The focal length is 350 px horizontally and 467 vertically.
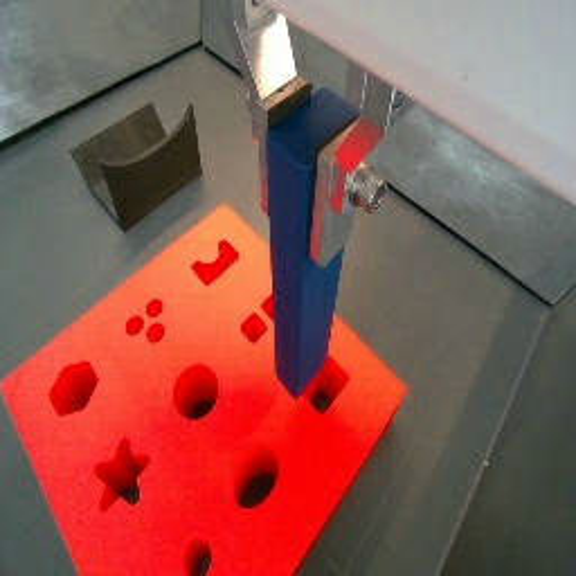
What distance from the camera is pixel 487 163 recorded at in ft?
1.353

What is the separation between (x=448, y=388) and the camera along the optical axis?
0.337 m

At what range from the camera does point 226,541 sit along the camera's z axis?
0.227 m

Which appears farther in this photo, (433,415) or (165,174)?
(165,174)

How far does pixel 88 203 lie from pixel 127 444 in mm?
280

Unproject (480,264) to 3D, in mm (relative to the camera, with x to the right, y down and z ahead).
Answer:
(235, -23, 413)

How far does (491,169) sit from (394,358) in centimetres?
21.5

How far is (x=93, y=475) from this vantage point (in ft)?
0.797

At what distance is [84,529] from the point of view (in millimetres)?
227

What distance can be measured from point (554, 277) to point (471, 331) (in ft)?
0.355

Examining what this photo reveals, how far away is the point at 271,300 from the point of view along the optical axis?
32.4cm

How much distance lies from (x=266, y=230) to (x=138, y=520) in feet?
0.890

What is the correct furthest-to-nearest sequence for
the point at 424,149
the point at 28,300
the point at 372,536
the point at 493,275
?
the point at 424,149
the point at 493,275
the point at 28,300
the point at 372,536

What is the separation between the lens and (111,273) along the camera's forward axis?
1.287ft

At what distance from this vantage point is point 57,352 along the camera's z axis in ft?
0.939

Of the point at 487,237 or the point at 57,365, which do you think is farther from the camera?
the point at 487,237

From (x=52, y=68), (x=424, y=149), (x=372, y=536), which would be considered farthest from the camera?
(x=52, y=68)

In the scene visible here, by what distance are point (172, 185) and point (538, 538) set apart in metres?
0.433

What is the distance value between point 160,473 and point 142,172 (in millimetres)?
265

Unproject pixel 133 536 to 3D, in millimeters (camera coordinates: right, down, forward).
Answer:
(-96, 120, 226)

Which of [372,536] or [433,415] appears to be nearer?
[372,536]

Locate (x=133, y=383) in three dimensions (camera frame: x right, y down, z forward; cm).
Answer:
(-11.6, 5.5, 27.6)

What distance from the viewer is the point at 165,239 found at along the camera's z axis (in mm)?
417
